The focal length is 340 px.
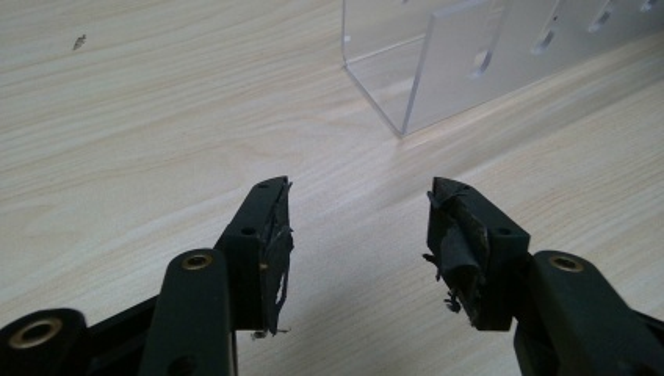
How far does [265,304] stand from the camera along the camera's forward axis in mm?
75

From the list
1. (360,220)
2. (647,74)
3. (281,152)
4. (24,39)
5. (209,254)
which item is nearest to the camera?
(209,254)

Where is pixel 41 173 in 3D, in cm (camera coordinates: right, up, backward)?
(-15.0, 0.8, -17.4)

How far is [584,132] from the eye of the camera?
185 mm

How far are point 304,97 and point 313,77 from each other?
0.060 ft

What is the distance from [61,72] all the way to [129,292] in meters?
0.161

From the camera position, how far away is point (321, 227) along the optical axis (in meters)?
0.157

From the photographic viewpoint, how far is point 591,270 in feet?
0.216

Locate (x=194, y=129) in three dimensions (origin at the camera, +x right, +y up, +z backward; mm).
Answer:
(-76, 33, -188)

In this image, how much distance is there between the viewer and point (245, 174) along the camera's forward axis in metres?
0.172

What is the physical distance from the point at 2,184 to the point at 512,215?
0.252 m

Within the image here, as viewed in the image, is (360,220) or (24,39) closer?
(360,220)

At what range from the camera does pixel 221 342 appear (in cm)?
5.0

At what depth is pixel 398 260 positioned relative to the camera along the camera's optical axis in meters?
0.149

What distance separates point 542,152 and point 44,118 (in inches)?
10.93

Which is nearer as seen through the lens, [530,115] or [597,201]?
[597,201]

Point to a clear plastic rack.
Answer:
[439, 71]

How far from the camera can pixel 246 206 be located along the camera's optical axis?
0.283 ft
